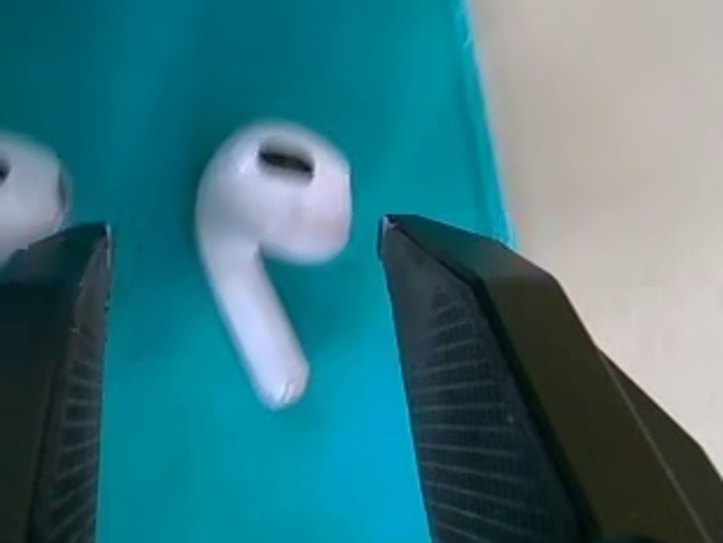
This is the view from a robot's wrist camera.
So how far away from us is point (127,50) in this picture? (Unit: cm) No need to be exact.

That's 12 cm.

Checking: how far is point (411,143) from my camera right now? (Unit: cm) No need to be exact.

Estimated at 12 cm.

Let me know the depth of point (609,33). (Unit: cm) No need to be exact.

Close to 13 cm.

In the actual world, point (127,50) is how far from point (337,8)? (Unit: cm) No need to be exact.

I'd say 3 cm.

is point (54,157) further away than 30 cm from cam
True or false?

False.

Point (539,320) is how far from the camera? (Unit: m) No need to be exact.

It's about 0.08 m away.

